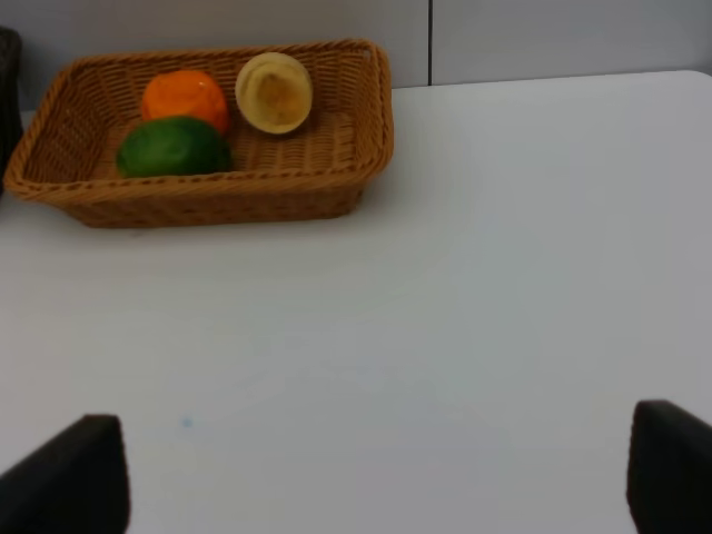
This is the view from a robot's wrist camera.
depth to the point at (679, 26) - 625 millimetres.
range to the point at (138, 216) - 523 millimetres.
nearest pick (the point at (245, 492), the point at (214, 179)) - The point at (245, 492).
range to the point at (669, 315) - 447 millimetres.
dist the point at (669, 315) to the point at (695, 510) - 383 millimetres.
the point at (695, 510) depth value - 98 millimetres.
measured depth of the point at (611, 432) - 390 millimetres.
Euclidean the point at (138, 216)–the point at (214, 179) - 81 millimetres.
